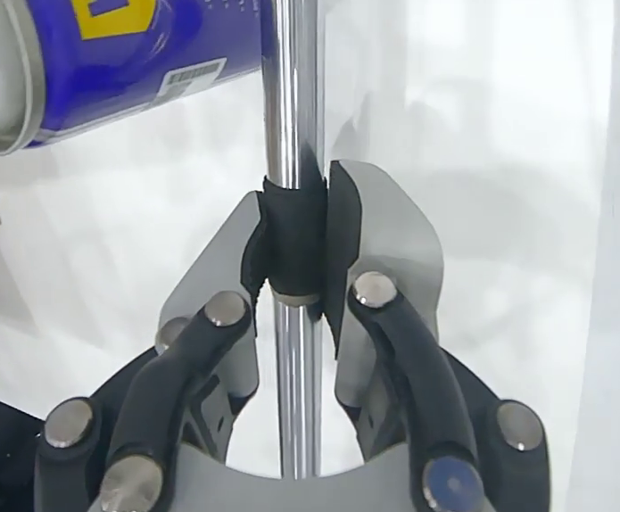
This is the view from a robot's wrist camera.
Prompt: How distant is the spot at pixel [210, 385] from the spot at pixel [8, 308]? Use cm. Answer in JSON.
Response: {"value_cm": 36.5}

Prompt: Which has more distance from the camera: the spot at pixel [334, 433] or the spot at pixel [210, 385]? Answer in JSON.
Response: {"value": "spot at pixel [334, 433]"}

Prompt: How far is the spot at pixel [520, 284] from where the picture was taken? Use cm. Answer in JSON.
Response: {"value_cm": 15.6}

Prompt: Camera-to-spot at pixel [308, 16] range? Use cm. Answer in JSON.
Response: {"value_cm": 9.2}

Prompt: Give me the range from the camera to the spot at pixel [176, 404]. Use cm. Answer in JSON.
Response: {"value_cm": 7.3}

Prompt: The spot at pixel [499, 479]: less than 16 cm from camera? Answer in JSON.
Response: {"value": true}

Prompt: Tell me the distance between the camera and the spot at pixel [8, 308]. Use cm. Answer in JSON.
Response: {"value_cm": 36.3}

